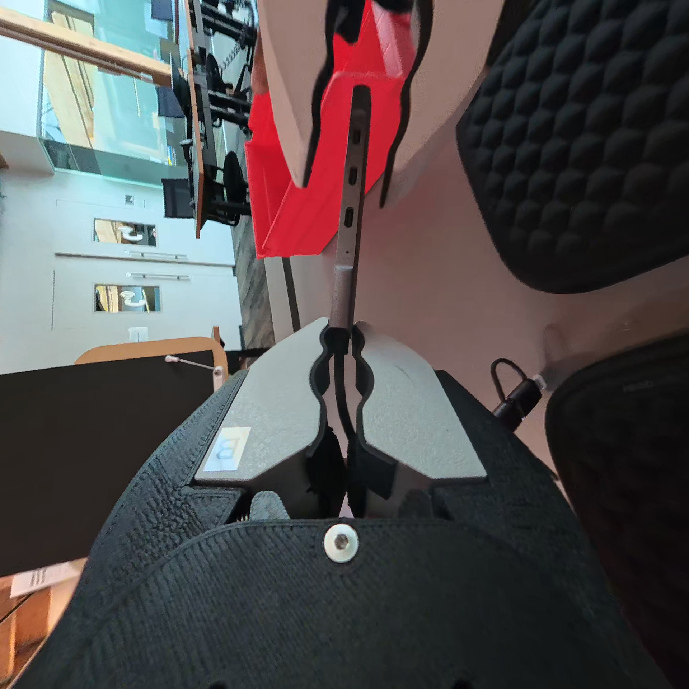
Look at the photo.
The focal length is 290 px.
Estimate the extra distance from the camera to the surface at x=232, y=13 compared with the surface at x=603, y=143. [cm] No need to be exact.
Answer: about 313 cm
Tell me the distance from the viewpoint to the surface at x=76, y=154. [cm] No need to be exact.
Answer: about 419 cm
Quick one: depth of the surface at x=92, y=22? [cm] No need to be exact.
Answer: about 374 cm
